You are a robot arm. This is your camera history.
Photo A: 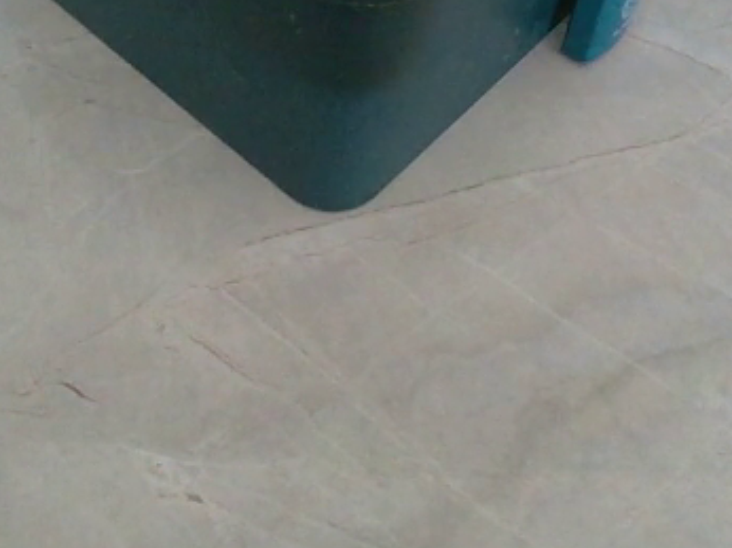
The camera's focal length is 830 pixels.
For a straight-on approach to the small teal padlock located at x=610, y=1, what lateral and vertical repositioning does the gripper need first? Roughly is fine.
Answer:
right 6 cm; up 3 cm
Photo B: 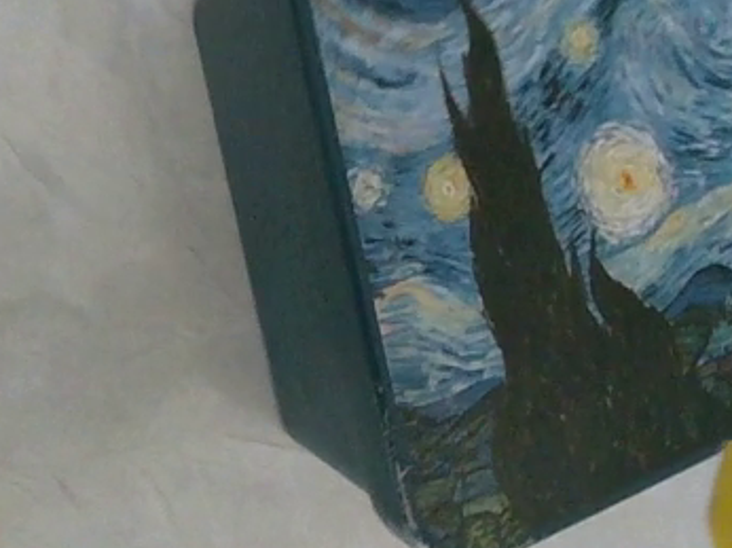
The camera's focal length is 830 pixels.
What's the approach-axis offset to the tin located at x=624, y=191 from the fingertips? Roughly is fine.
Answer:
8 cm
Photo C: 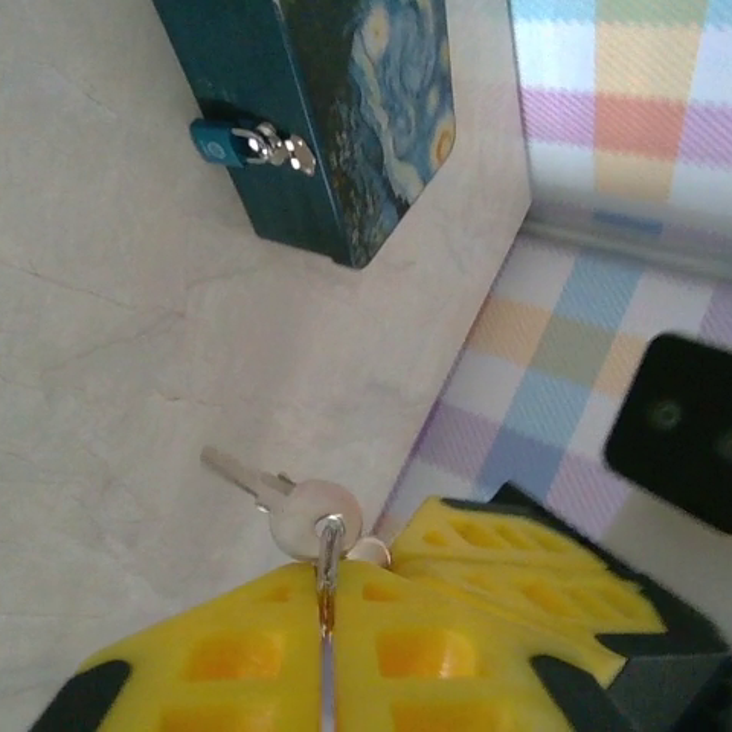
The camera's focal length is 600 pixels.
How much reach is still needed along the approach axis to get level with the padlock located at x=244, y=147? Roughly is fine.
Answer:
25 cm
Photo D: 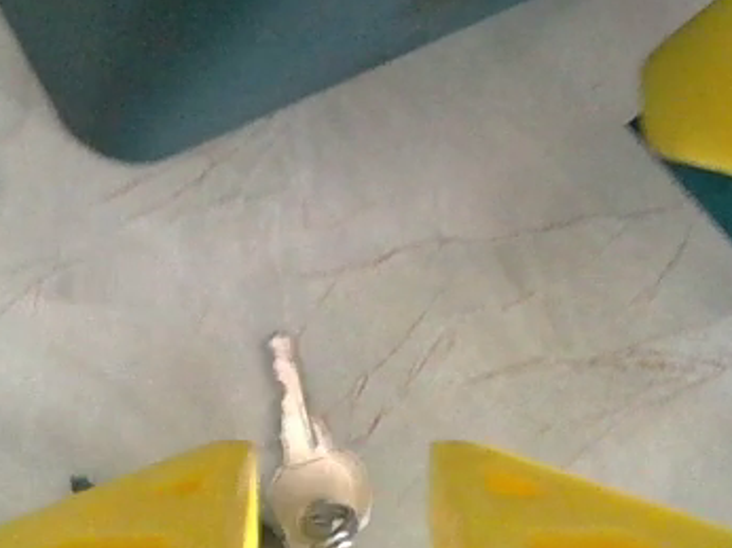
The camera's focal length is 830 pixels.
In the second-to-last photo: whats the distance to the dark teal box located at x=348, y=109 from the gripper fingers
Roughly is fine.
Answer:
25 cm
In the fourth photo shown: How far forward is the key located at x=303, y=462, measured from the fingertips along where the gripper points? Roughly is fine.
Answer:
2 cm
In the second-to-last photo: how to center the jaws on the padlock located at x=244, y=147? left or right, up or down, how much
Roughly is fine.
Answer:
left 4 cm; up 4 cm
